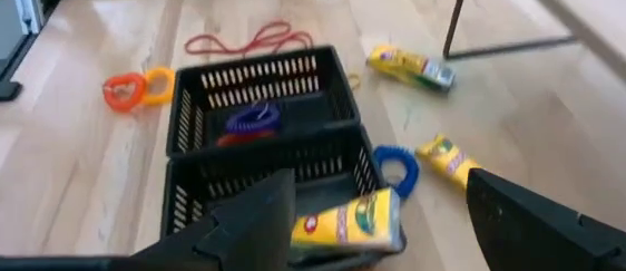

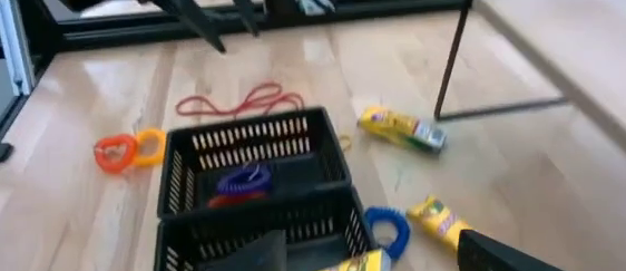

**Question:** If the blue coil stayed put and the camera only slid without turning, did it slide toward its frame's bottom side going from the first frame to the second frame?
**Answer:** no

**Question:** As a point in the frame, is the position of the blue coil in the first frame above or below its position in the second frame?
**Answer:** above

